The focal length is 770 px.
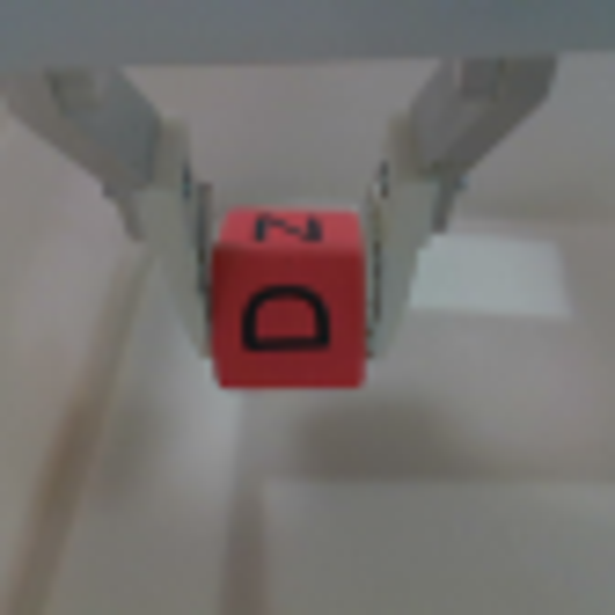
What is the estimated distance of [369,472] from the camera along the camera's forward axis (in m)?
0.22

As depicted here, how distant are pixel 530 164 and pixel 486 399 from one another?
0.12m

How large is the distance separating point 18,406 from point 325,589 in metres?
0.09

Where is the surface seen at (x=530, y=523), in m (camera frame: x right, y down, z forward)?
(0.059, 0.059, 0.211)

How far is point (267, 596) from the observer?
19.0 centimetres

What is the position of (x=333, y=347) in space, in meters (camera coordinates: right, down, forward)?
(0.004, 0.009, 0.181)

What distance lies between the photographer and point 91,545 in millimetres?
197

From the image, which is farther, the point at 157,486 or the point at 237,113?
the point at 237,113

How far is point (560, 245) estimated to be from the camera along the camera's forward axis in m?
0.31

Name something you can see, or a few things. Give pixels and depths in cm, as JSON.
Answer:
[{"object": "pink block", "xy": [289, 311], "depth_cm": 17.8}]

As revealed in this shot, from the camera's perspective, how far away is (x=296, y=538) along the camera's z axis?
0.20m

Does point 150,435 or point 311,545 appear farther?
point 150,435

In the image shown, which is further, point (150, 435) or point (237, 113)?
point (237, 113)

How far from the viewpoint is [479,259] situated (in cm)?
29.7

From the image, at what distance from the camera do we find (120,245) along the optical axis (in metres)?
0.26

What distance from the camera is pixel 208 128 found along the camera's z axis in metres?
0.30

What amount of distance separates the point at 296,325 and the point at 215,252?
25mm

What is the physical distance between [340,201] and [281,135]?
0.04 metres
